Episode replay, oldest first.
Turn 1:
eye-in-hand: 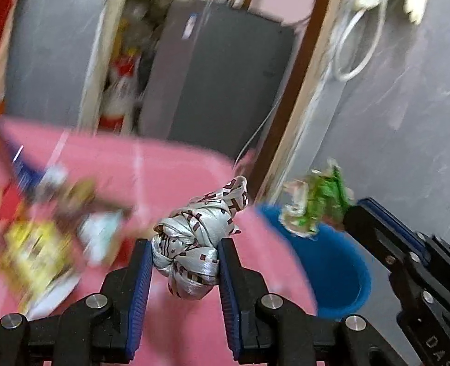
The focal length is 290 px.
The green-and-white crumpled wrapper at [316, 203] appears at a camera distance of 15.6 cm.
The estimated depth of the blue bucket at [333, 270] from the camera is 51.6 cm.
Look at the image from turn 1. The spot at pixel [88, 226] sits 19.8 cm from the camera.
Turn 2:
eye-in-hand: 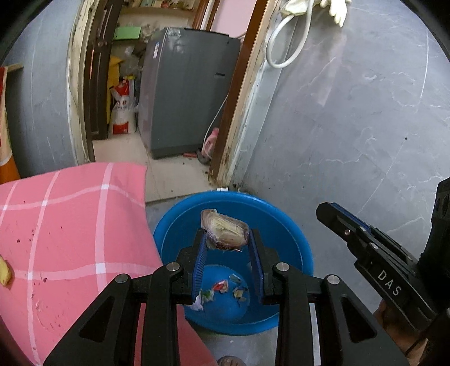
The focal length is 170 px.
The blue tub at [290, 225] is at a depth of 32.1 cm.
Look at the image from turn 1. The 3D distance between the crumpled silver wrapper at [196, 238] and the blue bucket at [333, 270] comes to 48.2 cm.
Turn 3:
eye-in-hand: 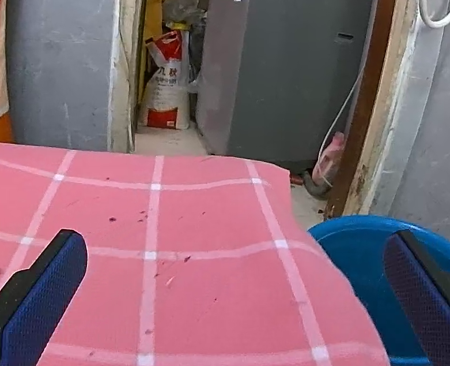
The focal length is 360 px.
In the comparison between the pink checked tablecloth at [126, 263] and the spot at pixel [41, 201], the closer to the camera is the pink checked tablecloth at [126, 263].
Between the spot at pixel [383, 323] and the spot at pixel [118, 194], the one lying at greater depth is the spot at pixel [383, 323].
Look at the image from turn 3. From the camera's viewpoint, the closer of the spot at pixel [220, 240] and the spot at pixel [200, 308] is the spot at pixel [200, 308].
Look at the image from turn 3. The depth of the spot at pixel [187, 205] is 34.2 cm.
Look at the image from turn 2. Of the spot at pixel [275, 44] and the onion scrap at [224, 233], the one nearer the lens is the onion scrap at [224, 233].
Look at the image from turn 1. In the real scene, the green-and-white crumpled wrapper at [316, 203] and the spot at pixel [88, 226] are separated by 16.2 cm, point to point.
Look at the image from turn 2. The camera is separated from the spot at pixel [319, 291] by 6.2 cm.
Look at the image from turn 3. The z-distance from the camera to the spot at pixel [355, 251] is 51.6 cm.
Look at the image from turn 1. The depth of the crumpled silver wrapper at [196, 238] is 11.9 cm.
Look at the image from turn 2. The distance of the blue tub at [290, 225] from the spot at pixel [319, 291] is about 27.3 cm.
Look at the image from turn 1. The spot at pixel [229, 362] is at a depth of 16.2 cm.
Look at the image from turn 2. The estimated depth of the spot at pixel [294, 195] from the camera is 73.0 cm.
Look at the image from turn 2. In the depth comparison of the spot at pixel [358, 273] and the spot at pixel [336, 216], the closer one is the spot at pixel [336, 216].
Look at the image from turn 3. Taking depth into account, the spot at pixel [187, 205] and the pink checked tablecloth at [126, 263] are 9.5 cm apart.
